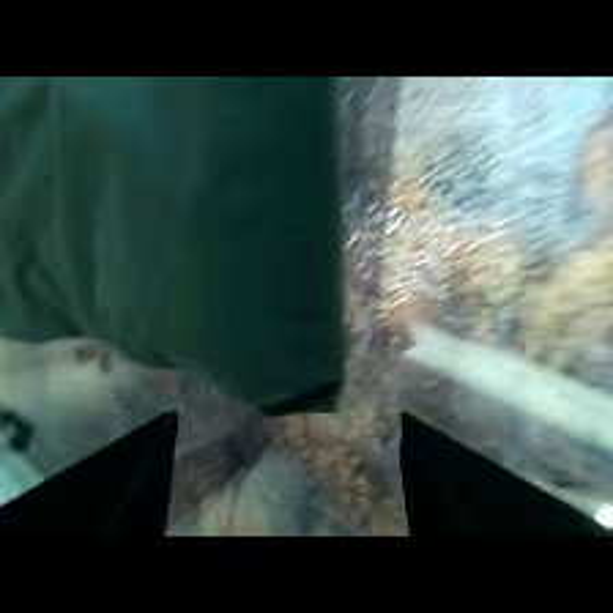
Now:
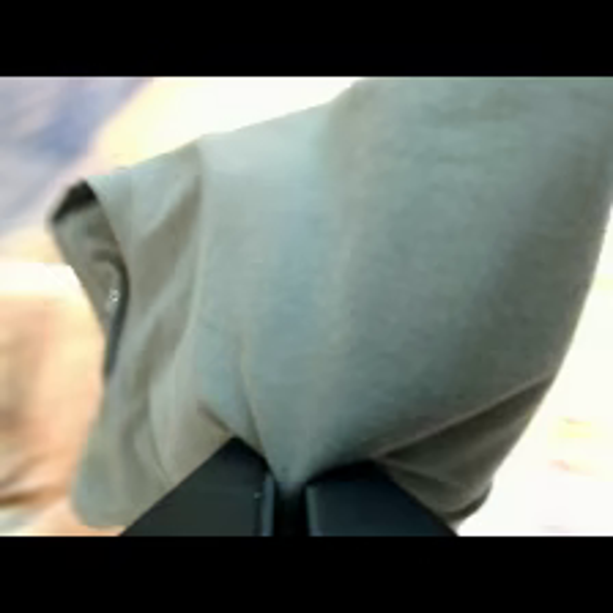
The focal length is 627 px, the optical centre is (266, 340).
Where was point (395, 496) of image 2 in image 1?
on the gripper
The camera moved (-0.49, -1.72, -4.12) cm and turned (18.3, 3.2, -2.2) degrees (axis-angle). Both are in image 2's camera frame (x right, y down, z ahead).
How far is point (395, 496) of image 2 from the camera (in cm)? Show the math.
Match in image 1: it moves with the camera, so can't triangulate
Depth by eye ~ 11.5 cm
